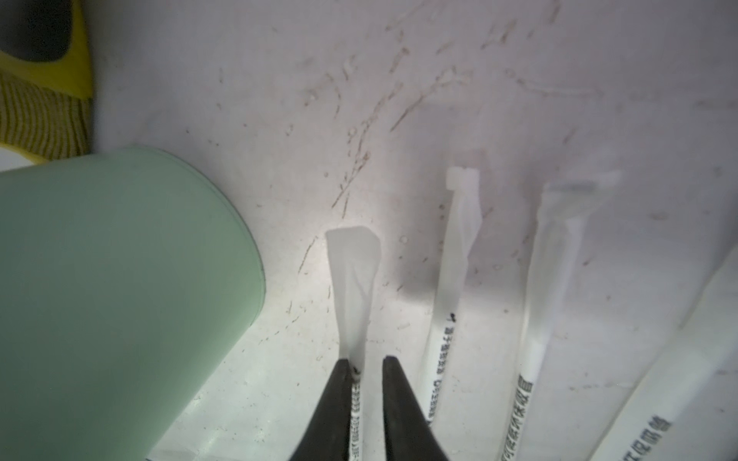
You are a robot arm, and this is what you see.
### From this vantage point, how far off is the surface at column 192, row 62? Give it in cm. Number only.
9.3

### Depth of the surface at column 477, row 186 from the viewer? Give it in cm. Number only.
8.0

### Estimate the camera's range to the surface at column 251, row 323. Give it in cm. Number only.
13.9

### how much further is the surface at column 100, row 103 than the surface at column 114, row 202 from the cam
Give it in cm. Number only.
2.7

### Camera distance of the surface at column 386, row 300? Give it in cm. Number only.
11.3

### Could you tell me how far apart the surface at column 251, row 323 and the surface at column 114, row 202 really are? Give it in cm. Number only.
8.1

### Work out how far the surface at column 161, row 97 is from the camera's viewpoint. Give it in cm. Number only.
10.2

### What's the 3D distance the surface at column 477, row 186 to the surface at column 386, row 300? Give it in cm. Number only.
5.9

